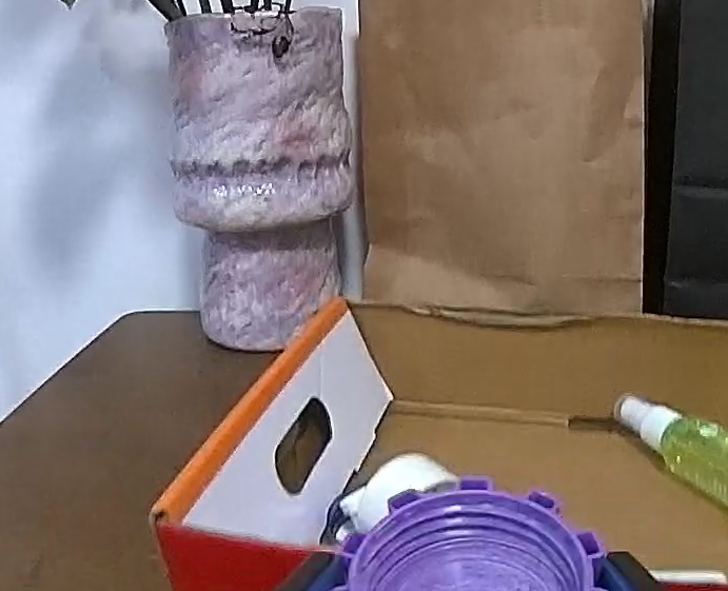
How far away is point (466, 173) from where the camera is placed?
0.551 meters

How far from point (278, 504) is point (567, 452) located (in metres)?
0.172

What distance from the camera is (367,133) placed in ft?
1.905

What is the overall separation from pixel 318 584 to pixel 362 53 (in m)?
0.493

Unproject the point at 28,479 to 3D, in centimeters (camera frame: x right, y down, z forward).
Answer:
(-19.4, 9.9, 41.3)

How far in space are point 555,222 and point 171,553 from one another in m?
0.375

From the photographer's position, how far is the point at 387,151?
0.575 m

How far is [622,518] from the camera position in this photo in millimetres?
349

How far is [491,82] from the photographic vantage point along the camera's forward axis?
53.3cm

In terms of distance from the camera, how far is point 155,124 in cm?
65.2

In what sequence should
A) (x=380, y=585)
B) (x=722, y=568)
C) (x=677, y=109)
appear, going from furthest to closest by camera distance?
(x=677, y=109) → (x=722, y=568) → (x=380, y=585)

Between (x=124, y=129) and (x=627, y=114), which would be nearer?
(x=627, y=114)

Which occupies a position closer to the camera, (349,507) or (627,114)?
(349,507)

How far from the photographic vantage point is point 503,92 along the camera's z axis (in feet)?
1.744

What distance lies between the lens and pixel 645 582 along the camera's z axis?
0.402ft

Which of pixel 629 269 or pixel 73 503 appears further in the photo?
pixel 629 269

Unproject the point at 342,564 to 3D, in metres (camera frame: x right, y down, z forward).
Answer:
(-0.005, 0.051, 0.145)

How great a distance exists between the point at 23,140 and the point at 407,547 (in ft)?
2.137

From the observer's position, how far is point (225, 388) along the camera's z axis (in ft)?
1.695

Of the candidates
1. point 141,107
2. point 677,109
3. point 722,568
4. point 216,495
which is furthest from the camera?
point 141,107

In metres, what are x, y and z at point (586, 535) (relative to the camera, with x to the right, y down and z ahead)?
(0.042, 0.046, 0.143)

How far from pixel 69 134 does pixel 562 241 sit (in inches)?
17.33

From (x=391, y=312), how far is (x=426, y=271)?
13.9 centimetres
